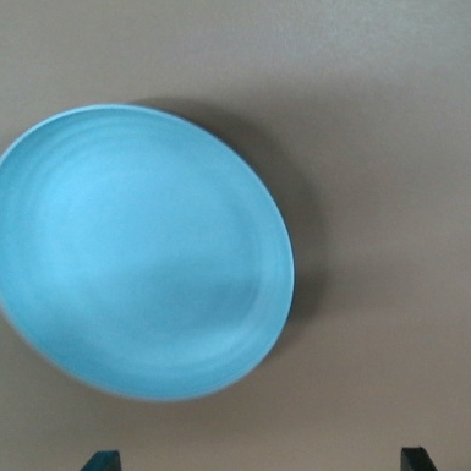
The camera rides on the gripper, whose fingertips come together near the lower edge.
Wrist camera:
Give me the side offset to the blue plate at <135, 246>, measured from the fingertips. [inches] Count right as positive. -> -3.7
How much up-down offset separates the blue plate at <135, 246> from the TCP's approach line in the tool frame (inches)? Use signs: + is down. -> -2.6
How far forward along the tool axis does the blue plate at <135, 246> sit relative to the gripper's fingertips (inches)? -> 6.3
